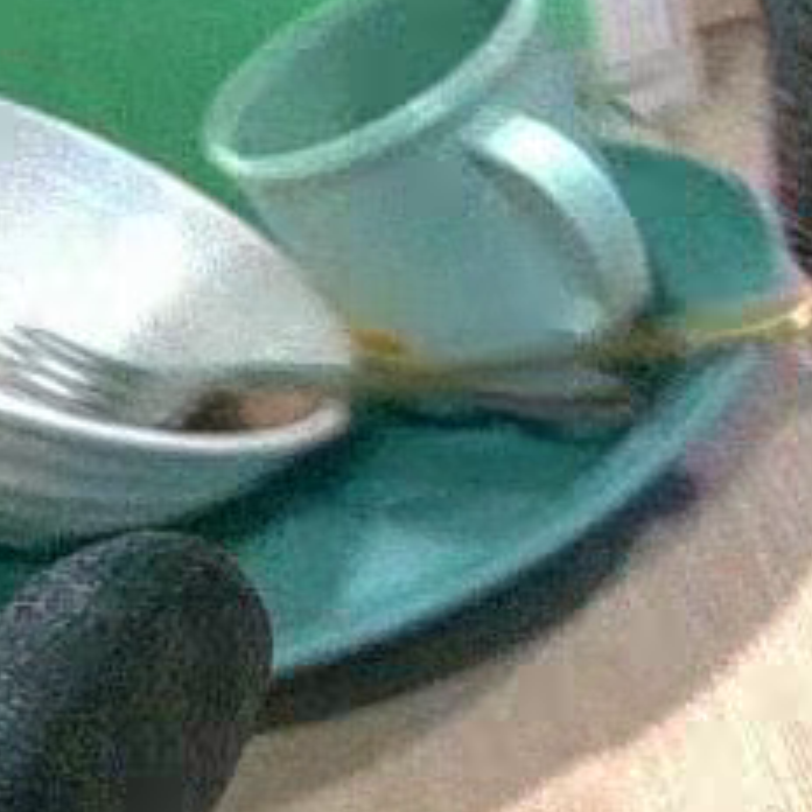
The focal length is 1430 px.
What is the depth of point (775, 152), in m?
0.784
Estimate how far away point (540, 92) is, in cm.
29.7
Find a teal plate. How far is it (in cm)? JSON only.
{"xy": [414, 516], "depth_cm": 31.6}
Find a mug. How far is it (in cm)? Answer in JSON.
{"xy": [407, 138], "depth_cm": 28.6}
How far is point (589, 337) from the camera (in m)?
0.311
